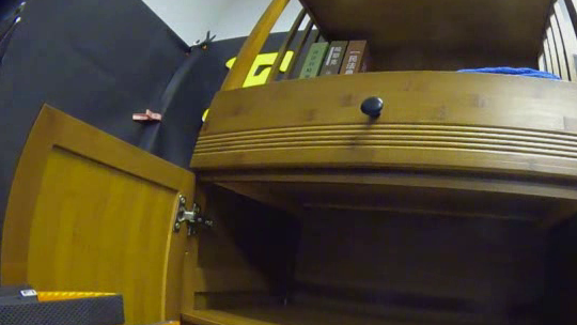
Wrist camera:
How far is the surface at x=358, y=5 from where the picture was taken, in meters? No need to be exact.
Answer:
~0.79 meters.
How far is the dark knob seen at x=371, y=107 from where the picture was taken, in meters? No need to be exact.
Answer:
~0.39 meters.
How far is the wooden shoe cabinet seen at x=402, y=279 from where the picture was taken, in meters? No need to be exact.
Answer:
~0.62 meters.
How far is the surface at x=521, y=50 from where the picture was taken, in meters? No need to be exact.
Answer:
~0.71 meters.
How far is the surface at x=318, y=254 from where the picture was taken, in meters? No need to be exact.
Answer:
~0.72 meters.
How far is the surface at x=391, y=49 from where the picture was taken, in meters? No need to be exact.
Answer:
~0.91 meters.
